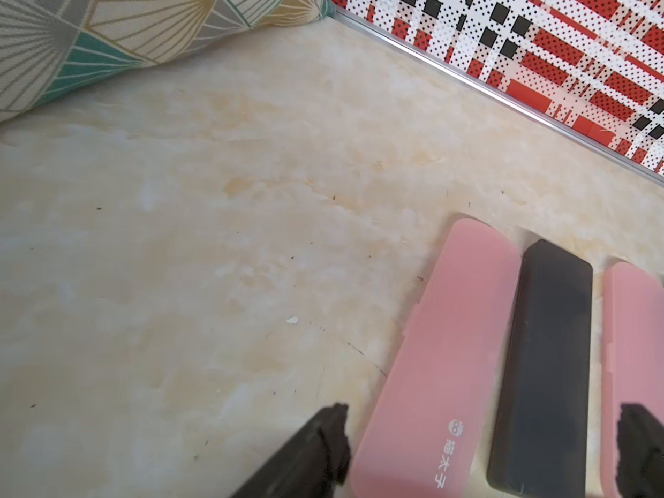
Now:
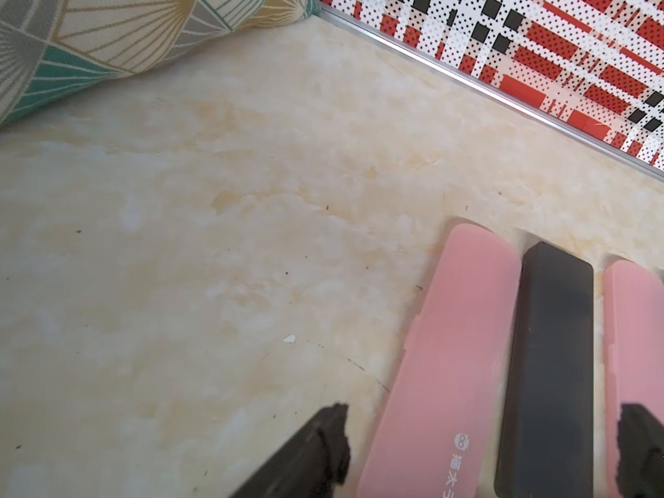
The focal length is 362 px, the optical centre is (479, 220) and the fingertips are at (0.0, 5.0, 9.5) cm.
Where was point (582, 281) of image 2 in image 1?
[581, 281]
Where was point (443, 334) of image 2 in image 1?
[441, 324]
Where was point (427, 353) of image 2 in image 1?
[424, 342]
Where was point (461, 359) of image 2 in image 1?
[458, 349]
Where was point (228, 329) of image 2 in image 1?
[234, 308]
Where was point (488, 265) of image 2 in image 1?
[488, 260]
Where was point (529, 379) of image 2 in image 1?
[525, 372]
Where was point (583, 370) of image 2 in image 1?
[579, 368]
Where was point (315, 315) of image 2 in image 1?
[317, 299]
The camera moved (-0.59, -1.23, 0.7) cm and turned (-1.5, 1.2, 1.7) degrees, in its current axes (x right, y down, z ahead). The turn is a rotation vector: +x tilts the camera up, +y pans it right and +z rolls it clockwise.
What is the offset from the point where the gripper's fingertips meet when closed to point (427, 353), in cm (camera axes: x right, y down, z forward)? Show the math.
Match in image 1: (424, 342)
Lens distortion: small
Corrected for the turn = (424, 342) rotated by (1.5, -1.2, -1.7) degrees = (420, 334)
Shift in y = 334 - 353 = -19 px
Pixels from centre = 334 - 220 = 114 px
Depth = (focal length × move down - pixels from centre × move ahead) / shift = (362 × (-1.23) - 114 × 0.7) / (-19) = (-445.26 - 79.8) / (-19) = -525.06 / (-19) = 27.6 cm
Right of the camera ≈ -4.0 cm
Down from the camera ≈ 9.6 cm
Offset = (right, down, depth) - fingertips = (-4.0, 9.6, 27.6) - (0.0, 5.0, 9.5) = (-4.0, 4.6, 18.1) cm
Is that point where the fingertips would close? no
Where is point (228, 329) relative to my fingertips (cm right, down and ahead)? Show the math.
Match in image 1: (234, 308)
Lens distortion: small
Corrected for the turn = (234, 308) rotated by (1.5, -1.2, -1.7) degrees = (227, 307)
Shift in y = 307 - 329 = -22 px
Pixels from centre = 307 - 220 = 87 px
Depth = (focal length × move down - pixels from centre × move ahead) / shift = (362 × (-1.23) - 87 × 0.7) / (-22) = (-445.26 - 60.9) / (-22) = -506.16 / (-22) = 23.0 cm
Right of the camera ≈ -16.0 cm
Down from the camera ≈ 6.5 cm
Offset = (right, down, depth) - fingertips = (-16.0, 6.5, 23.0) - (0.0, 5.0, 9.5) = (-16.0, 1.5, 13.5) cm
Is that point where the fingertips would close? no
